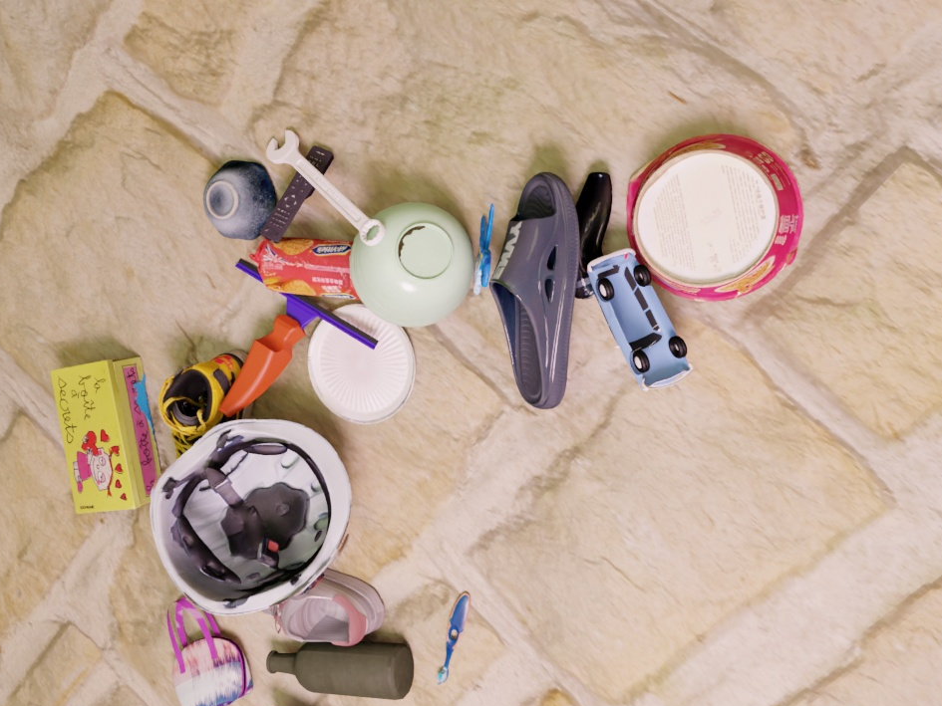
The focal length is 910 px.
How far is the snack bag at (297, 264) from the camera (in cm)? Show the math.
Opposite edges: (251, 259), (349, 264)
True size across the line of sight: about 12.5 cm
Size in pixels = sqrt((349 - 251)^2 + (264 - 259)^2) = 98 px
Depth = focal length * true size / size in pixels = 910 * 12.5 / 98 = 116.1 cm
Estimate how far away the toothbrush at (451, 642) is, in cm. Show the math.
Opposite edges: (465, 591), (441, 684)
True size across the line of sight: about 12.4 cm
Size in pixels = sqrt((465 - 441)^2 + (684 - 591)^2) = 96 px
Depth = focal length * true size / size in pixels = 910 * 12.4 / 96 = 117.5 cm
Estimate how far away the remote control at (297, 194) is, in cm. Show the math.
Opposite edges: (325, 148), (268, 240)
True size across the line of sight: about 13.6 cm
Size in pixels = sqrt((325 - 268)^2 + (240 - 148)^2) = 108 px
Depth = focal length * true size / size in pixels = 910 * 13.6 / 108 = 114.6 cm
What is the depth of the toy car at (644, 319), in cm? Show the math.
Opposite edges: (604, 254), (672, 383)
True size across the line of sight: about 15.3 cm
Size in pixels = sqrt((672 - 604)^2 + (383 - 254)^2) = 146 px
Depth = focal length * true size / size in pixels = 910 * 15.3 / 146 = 95.4 cm
